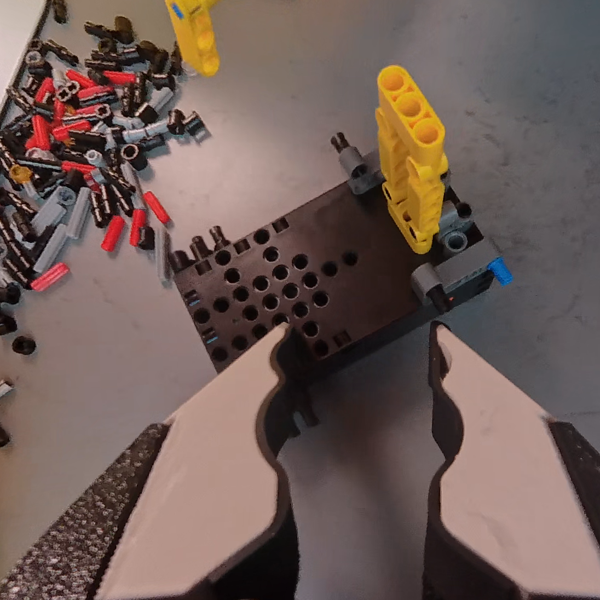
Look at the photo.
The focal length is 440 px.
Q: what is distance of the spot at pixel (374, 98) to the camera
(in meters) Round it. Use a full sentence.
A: The distance between the lens and the spot at pixel (374, 98) is 0.21 m.
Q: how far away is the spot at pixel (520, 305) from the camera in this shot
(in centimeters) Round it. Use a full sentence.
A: The z-distance from the camera to the spot at pixel (520, 305) is 16 cm.
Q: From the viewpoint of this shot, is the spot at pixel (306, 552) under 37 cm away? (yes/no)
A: Yes
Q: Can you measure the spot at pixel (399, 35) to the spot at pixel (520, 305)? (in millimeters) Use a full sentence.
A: The actual distance between the spot at pixel (399, 35) and the spot at pixel (520, 305) is close to 138 mm.
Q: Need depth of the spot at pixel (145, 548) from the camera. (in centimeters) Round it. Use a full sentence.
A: Looking through the camera, the spot at pixel (145, 548) is about 7 cm away.
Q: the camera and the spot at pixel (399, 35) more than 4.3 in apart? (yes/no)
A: Yes
